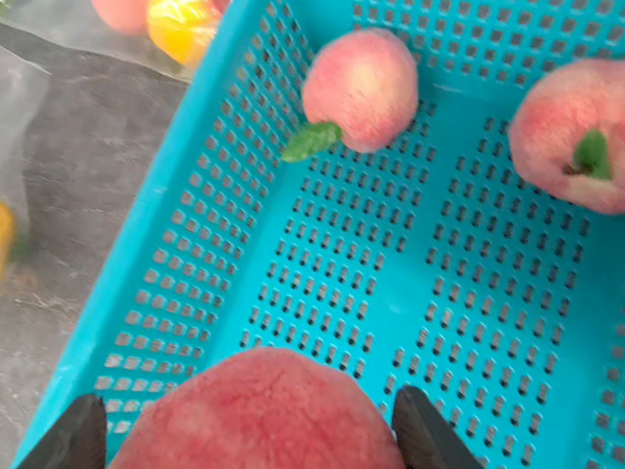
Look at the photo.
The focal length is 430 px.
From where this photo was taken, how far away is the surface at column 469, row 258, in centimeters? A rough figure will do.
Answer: 29 centimeters
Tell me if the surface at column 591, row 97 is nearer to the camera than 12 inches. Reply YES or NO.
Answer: YES
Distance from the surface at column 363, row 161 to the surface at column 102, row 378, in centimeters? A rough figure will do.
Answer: 21 centimeters
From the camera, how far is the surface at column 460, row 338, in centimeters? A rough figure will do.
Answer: 28 centimeters
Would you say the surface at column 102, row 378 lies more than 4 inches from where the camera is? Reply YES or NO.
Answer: YES
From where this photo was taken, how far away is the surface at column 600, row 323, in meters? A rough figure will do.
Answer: 0.27 meters
